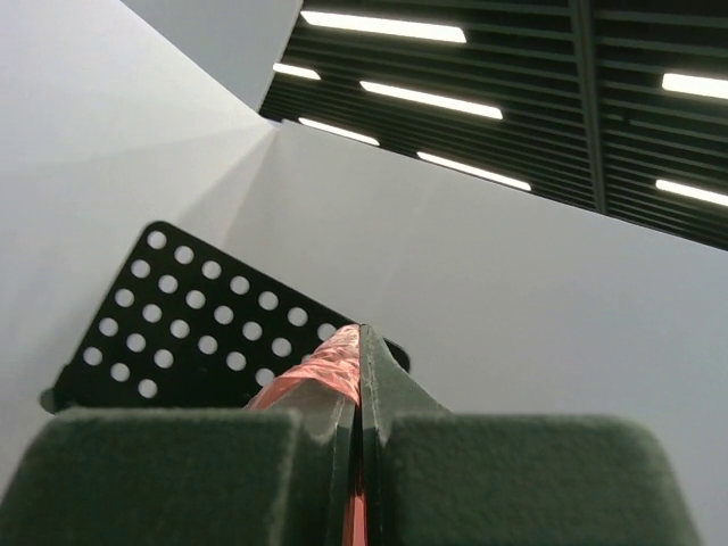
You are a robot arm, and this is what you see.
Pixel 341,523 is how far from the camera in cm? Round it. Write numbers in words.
seven centimetres
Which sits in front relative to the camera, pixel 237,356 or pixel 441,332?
pixel 237,356
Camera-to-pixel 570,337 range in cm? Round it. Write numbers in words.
sixty-two centimetres
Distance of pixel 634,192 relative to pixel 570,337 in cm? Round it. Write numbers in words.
three hundred twenty-nine centimetres
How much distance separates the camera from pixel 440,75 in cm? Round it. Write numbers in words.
three hundred twenty-two centimetres
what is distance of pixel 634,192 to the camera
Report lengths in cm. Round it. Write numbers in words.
three hundred thirty-one centimetres
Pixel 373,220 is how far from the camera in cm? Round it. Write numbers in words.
eighty-one centimetres
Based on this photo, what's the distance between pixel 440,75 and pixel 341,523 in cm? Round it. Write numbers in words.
three hundred fifty-four centimetres
